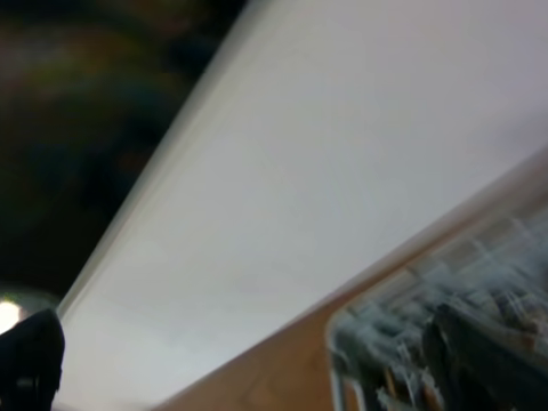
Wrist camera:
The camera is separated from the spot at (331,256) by 61 centimeters.
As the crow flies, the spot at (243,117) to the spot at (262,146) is 5 centimeters.
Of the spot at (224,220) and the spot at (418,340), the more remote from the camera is the spot at (224,220).
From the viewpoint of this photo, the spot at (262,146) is 49 centimeters away.
